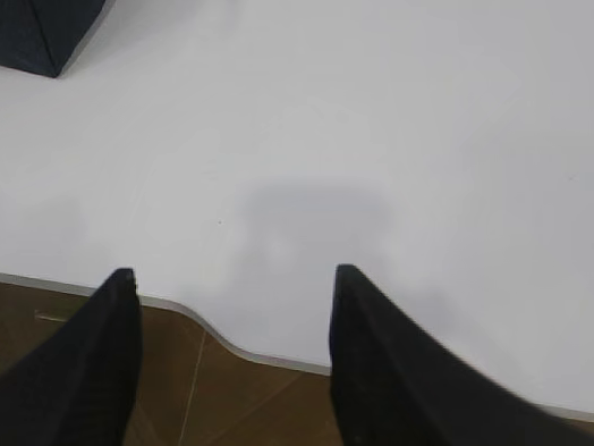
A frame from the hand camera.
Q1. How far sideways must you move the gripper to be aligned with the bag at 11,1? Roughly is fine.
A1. Left by 153 mm.

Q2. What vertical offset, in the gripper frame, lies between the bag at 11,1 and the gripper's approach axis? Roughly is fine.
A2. Up by 28 mm.

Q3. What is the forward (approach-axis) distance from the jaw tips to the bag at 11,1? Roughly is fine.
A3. 332 mm.

